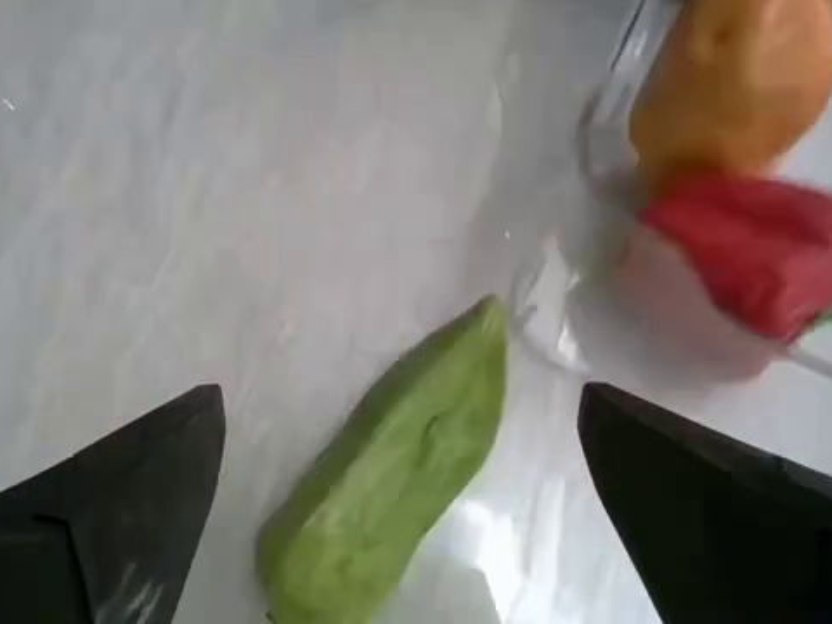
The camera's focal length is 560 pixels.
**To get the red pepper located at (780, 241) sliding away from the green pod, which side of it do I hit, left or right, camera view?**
left

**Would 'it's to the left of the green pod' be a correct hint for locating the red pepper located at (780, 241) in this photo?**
no

